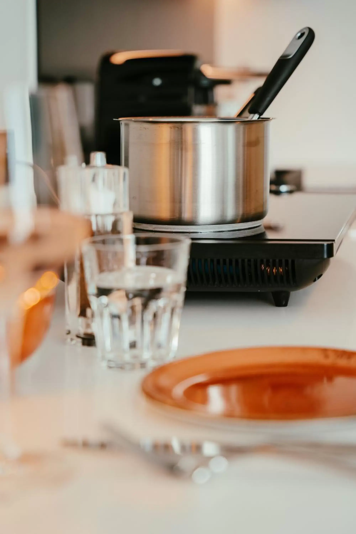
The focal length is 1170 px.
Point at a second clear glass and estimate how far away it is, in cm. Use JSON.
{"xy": [136, 296], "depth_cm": 86.5}
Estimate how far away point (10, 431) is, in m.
0.755
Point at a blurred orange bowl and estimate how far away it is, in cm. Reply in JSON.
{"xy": [32, 317], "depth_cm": 81.7}
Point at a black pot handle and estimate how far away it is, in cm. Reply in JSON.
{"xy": [282, 71], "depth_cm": 111.7}
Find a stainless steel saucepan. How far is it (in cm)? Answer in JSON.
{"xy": [205, 160], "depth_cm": 102.8}
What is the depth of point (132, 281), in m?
0.862
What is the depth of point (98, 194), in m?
0.926
